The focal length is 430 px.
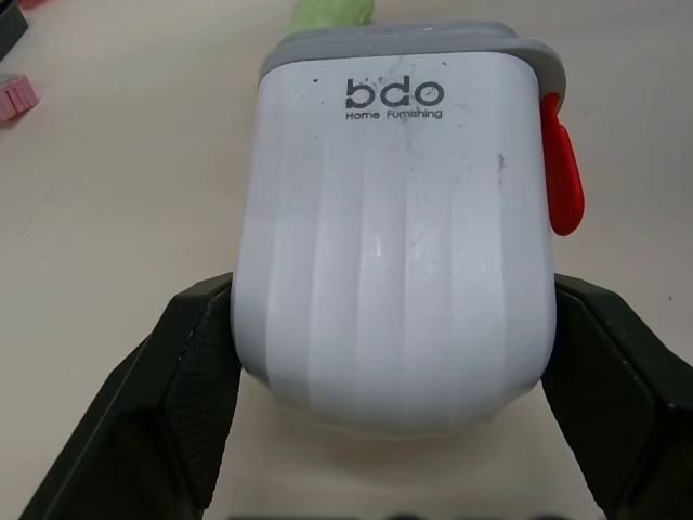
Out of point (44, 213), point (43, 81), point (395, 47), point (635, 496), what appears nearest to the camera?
point (635, 496)

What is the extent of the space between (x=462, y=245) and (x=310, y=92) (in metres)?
0.044

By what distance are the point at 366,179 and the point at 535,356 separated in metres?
0.043

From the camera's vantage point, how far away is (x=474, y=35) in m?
0.086

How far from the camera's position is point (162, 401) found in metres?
0.057

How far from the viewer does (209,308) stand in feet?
0.250

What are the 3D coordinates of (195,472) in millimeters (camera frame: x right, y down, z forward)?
(-24, 33, 66)

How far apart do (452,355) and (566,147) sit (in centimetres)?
5.6

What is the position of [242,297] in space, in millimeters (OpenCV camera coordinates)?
(-19, 7, 77)

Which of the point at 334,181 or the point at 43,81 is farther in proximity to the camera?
the point at 43,81

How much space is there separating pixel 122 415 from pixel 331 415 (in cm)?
3.2

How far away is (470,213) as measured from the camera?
2.90 inches

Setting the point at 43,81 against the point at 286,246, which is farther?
the point at 43,81

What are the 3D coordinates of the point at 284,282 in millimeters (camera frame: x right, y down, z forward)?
(-11, 4, 74)

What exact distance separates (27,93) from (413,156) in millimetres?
265

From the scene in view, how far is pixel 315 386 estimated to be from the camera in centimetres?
7.1

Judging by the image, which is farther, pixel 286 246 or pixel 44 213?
pixel 44 213

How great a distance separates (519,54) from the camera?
87 mm

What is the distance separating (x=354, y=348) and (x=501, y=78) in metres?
0.061

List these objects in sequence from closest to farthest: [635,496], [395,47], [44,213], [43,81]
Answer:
[635,496] → [395,47] → [44,213] → [43,81]

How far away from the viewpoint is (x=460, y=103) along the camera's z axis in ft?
0.269

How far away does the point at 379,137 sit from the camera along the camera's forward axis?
0.080 meters

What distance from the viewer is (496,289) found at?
0.070 metres
